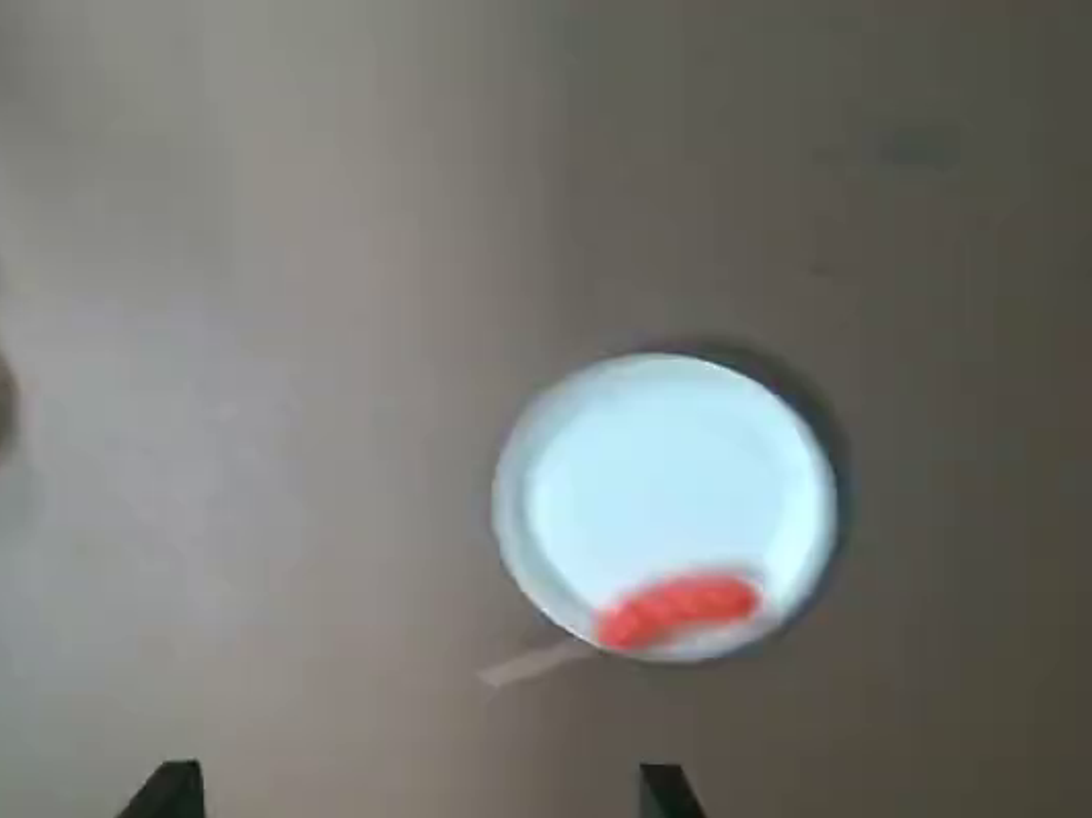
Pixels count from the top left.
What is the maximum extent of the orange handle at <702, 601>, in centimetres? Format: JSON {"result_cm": 10}
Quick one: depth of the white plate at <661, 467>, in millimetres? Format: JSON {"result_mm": 462}
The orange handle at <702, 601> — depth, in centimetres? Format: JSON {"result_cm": 46}
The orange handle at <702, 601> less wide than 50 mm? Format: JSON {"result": true}
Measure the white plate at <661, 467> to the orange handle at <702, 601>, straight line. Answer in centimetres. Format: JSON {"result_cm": 8}
